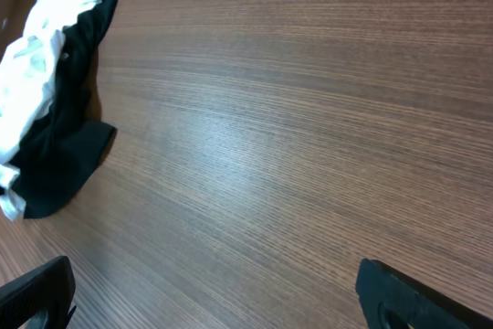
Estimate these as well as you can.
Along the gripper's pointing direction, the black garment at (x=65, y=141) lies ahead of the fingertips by 310 mm.
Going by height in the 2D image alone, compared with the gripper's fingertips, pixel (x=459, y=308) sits lower.
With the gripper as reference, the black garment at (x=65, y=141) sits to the left.
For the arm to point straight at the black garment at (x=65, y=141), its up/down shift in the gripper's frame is 69 mm down.
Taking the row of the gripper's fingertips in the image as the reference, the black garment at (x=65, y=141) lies above it.
